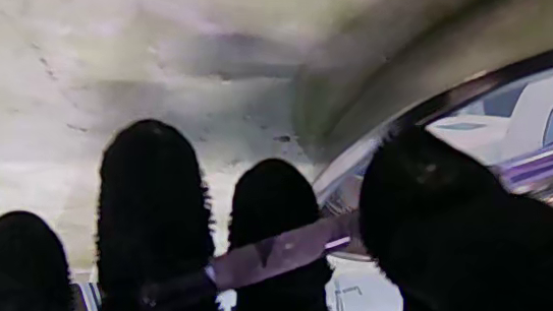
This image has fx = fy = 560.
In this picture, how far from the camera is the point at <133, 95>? 0.137 m
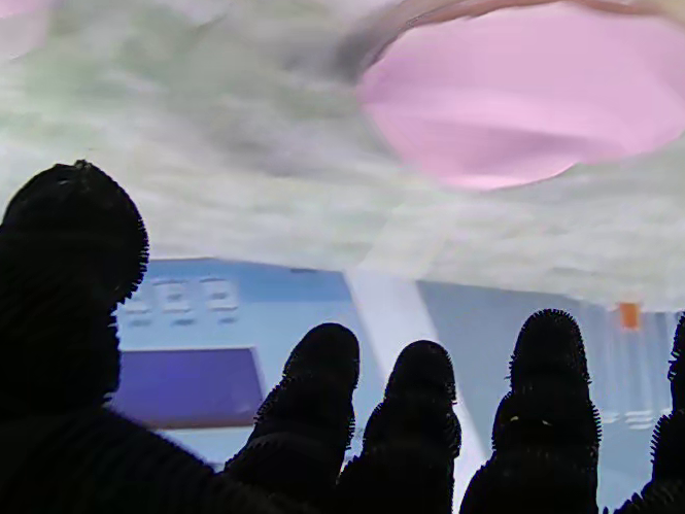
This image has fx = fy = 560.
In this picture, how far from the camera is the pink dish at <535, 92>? 0.143 m
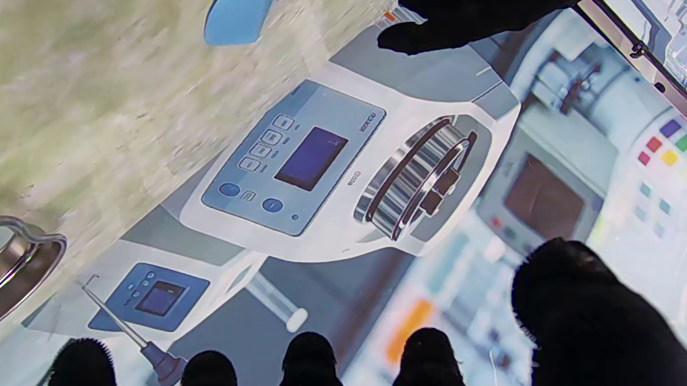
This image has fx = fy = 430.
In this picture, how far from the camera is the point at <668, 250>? 1.023 m
